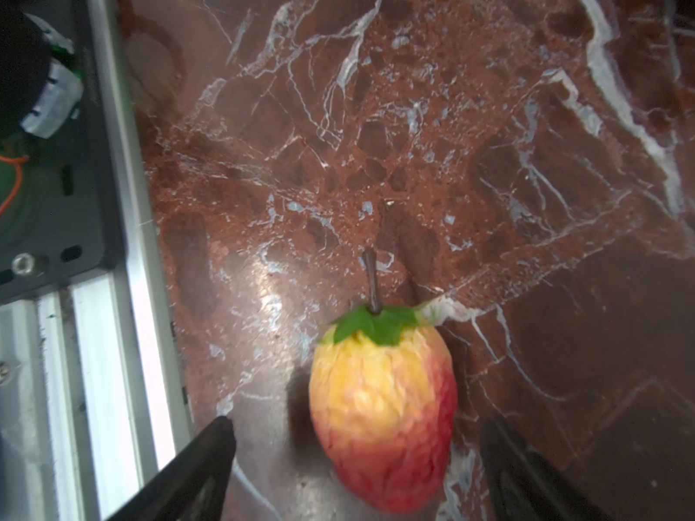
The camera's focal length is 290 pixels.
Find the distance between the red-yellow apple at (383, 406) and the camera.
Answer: ~7.9 centimetres.
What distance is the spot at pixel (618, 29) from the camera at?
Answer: ~13.6 centimetres.
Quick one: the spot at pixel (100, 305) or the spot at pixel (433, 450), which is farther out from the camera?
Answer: The spot at pixel (100, 305).
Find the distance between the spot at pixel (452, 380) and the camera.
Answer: ~8.9 centimetres.
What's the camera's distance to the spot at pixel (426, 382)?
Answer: ~8.1 centimetres.
